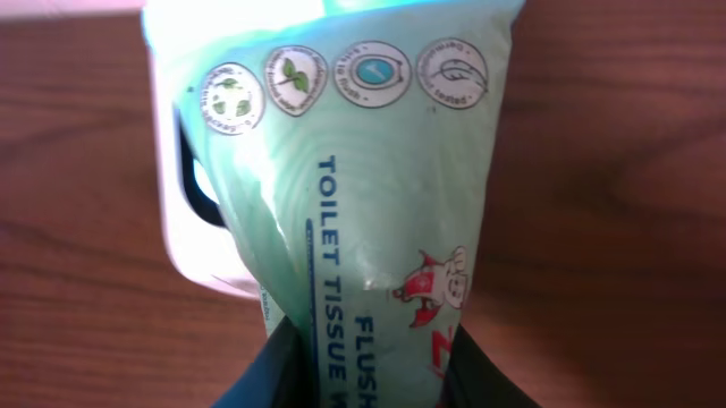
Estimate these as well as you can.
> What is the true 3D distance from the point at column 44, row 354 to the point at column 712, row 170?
Approximately 0.313 m.
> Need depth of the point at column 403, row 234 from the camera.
Around 0.063 m.
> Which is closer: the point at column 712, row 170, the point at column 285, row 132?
It's the point at column 285, row 132.
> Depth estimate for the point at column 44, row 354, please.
0.171 m.
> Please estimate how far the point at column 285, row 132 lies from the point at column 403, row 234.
Around 0.029 m, point to point.
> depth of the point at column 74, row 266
That's 0.179 m.
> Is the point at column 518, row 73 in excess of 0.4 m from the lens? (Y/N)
N.
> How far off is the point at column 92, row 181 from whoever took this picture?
Approximately 0.188 m.
